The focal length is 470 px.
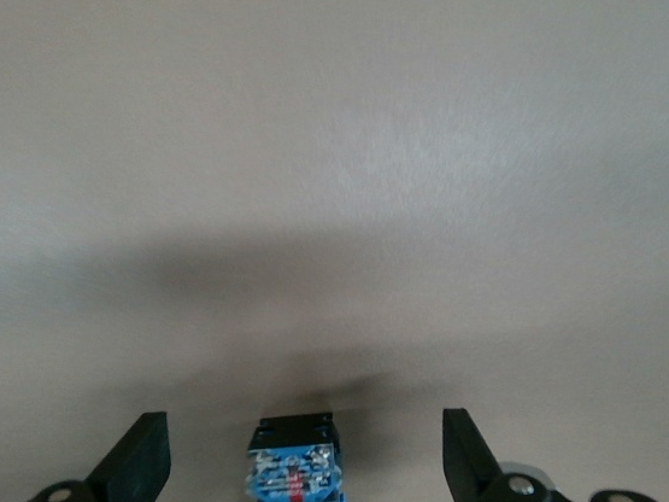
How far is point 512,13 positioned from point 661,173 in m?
0.090

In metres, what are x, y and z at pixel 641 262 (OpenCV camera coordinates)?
(0.129, 0.005, 0.194)

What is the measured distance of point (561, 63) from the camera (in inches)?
7.38

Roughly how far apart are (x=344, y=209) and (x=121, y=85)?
10.5cm

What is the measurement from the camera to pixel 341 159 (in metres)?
0.192

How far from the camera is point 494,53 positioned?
0.615ft

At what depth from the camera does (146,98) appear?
0.190m

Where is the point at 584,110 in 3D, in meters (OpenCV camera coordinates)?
(0.102, -0.058, 0.189)

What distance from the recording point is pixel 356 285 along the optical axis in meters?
0.196

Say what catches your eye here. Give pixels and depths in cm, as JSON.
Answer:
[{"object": "button", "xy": [294, 467], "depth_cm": 17.6}]

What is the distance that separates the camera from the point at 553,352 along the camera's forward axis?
0.197m

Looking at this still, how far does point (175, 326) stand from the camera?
198mm

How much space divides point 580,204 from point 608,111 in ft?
0.129

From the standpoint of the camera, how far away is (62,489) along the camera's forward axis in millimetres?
105

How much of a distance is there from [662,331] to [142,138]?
0.765 ft
